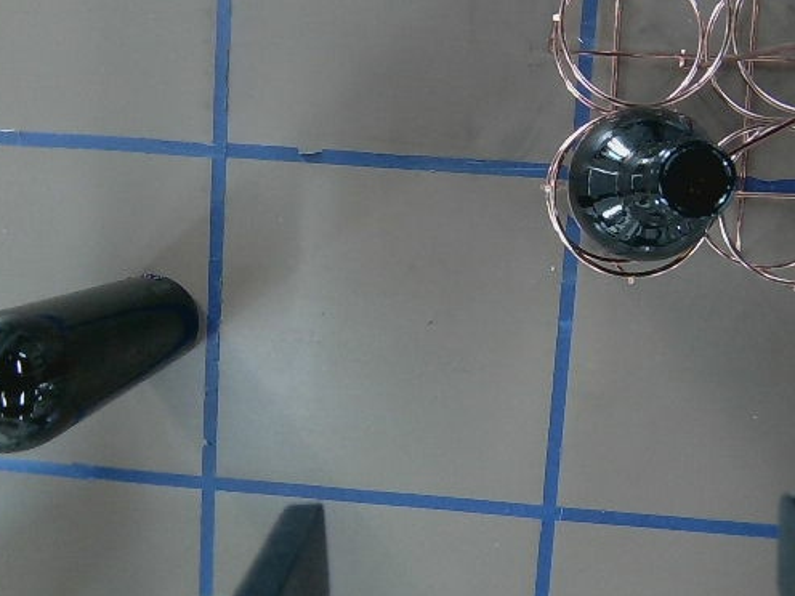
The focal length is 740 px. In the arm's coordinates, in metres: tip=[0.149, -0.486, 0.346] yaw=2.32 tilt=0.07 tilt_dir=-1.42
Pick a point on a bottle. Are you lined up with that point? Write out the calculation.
Bottle: pixel (56, 358)
Where the gripper would land: (542, 300)
Offset right in the picture ~ -0.240 m
Offset up in the picture ~ -0.005 m
Picture right, in the arm's axes = (cos(yaw), sin(yaw)) = (cos(2.32), sin(2.32)) = (-0.681, 0.732)
Picture up, in the arm's axes = (-sin(yaw), cos(yaw)) = (-0.732, -0.681)
Move = offset right * picture right + offset up * picture up = -0.240 * (-0.681, 0.732) + (-0.005) * (-0.732, -0.681) = (0.167, -0.172) m
Goal = tip + move = (0.149, -0.486) + (0.167, -0.172) = (0.316, -0.658) m
Length of the move = sqrt(0.167**2 + (-0.172)**2) = 0.240 m
Lined up (within 0.02 m)? 0.240 >= 0.02, so no
